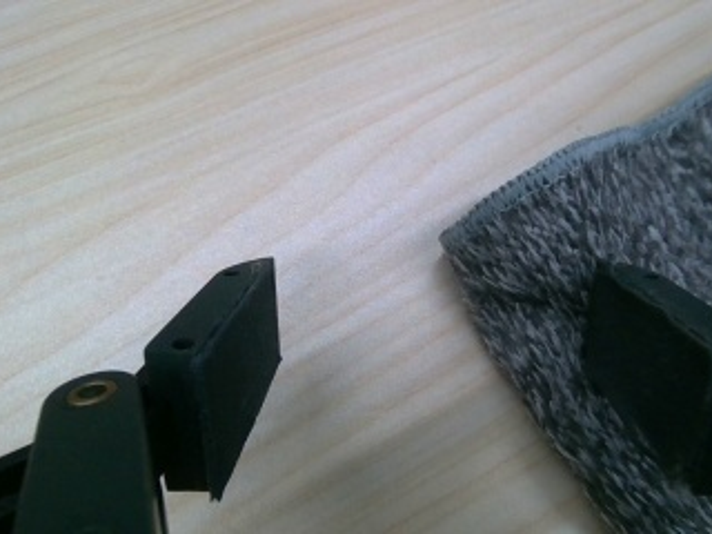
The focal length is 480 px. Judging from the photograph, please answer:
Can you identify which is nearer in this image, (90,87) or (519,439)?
(519,439)

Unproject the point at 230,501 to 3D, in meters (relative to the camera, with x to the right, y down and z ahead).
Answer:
(-0.028, 0.052, 0.108)

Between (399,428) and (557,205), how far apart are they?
6.2 cm

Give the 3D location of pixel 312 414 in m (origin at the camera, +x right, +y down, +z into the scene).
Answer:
(-0.010, 0.035, 0.115)

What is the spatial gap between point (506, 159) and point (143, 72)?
0.389 feet

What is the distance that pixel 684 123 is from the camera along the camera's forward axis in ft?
0.409

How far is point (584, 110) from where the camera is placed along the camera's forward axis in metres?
0.150

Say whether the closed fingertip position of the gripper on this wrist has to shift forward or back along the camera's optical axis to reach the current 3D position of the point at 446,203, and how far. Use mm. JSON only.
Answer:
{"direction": "forward", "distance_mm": 26}

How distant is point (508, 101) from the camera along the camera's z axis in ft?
0.498

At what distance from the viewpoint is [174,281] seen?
5.10 inches

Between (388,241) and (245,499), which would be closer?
(245,499)

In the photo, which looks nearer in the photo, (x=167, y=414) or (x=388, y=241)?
(x=167, y=414)

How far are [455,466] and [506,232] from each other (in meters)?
0.055

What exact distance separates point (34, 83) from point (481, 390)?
0.164 m

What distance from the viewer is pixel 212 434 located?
0.226 feet

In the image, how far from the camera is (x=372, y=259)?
0.429ft

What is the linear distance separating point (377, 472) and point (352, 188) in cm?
7.6

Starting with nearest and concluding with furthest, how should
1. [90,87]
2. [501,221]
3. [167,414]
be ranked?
[167,414], [501,221], [90,87]

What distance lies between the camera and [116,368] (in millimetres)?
121

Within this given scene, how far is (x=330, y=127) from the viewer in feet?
0.488

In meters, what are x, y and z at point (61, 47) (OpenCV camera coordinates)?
(-0.096, -0.072, 0.164)

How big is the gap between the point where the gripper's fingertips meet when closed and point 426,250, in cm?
2.3

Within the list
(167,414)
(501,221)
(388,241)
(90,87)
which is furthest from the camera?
(90,87)

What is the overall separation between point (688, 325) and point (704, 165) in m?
0.076

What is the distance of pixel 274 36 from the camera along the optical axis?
0.539 ft

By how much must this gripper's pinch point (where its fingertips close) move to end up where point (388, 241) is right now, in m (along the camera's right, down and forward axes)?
(-0.009, -0.014, 0.021)

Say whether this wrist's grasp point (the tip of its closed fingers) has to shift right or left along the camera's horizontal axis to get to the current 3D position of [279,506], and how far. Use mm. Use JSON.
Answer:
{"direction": "left", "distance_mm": 35}
